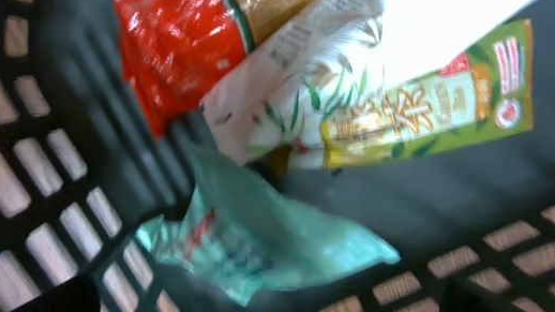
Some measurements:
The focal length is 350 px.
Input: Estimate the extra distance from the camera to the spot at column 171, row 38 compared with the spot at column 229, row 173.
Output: Looks like 1.2in.
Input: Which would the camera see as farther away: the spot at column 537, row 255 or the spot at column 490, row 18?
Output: It would be the spot at column 537, row 255.
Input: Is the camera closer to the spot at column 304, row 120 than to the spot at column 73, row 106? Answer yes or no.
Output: Yes
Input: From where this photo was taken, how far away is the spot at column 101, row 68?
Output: 7.3in from the camera.
